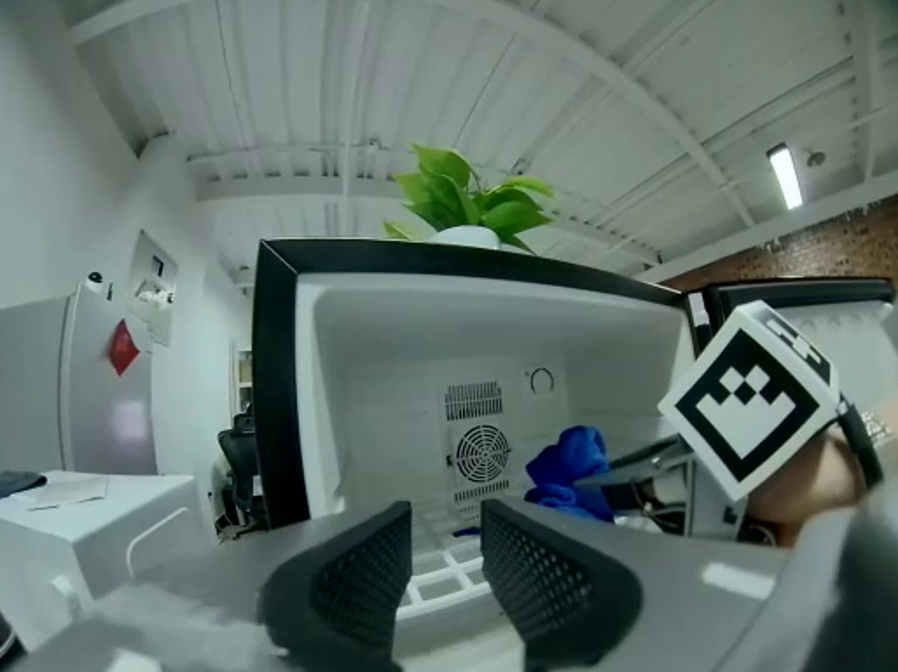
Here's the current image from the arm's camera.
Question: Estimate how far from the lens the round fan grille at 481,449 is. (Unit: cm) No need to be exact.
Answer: 35cm or so.

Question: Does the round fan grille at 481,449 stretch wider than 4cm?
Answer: Yes

